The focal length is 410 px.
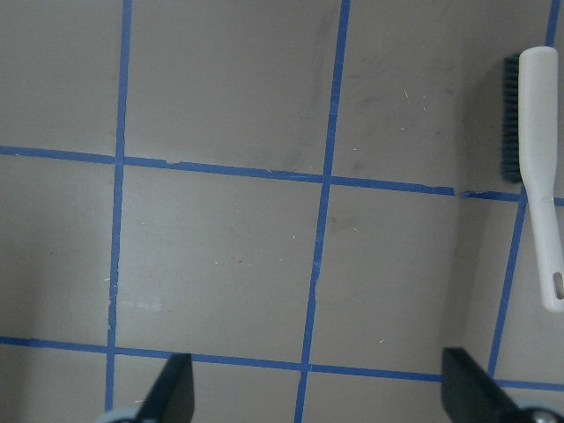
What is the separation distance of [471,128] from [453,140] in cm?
2.4

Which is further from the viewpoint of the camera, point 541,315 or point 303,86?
point 541,315

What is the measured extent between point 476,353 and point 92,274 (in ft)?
1.593

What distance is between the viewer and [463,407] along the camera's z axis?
0.127 m

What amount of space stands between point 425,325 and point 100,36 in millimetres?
510

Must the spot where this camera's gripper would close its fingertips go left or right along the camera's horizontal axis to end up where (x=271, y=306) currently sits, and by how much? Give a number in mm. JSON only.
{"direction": "left", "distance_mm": 26}

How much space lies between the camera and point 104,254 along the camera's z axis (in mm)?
492

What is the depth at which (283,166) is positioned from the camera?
0.478 m

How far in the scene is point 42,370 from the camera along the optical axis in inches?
20.26

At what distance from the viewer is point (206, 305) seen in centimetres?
50.2

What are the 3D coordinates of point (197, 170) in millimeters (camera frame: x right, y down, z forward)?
(-100, -50, 478)

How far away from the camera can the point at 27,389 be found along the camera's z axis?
51.9cm

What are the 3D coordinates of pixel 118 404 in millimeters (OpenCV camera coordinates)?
(-211, 246, 522)

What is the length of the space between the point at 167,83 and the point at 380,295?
35.4 cm

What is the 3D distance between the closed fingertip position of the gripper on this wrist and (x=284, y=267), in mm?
336

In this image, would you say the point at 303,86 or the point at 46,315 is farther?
the point at 46,315

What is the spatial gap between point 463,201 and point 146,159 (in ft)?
1.235

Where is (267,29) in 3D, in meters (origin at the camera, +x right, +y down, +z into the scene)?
(-0.017, -0.204, 0.454)

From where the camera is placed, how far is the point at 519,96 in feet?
1.411

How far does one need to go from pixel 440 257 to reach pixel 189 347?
0.328m

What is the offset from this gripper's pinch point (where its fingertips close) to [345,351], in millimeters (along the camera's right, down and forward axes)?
(65, 115, 352)

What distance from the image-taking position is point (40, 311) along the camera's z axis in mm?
503

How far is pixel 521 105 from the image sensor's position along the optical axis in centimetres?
42.8

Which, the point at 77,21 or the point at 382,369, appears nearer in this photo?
the point at 77,21

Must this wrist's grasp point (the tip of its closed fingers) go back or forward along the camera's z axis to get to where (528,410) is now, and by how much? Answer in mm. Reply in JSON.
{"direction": "back", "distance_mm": 54}
